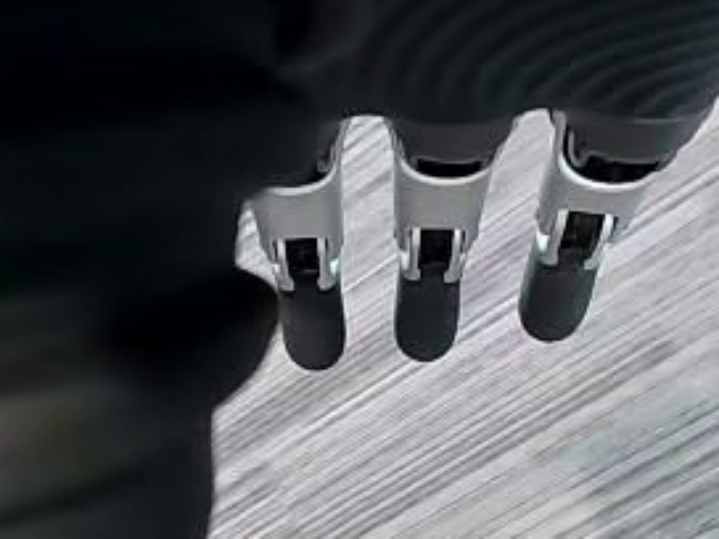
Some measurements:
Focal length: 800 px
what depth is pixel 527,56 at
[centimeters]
roughly 7.5 centimeters

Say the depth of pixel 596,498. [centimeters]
roughly 53.0 centimeters

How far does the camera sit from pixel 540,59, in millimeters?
roughly 76 millimeters

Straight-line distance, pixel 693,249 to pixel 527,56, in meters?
roughly 0.519 meters

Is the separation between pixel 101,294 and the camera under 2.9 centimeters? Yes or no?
no

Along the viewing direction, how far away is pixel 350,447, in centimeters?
roughly 62.6 centimeters

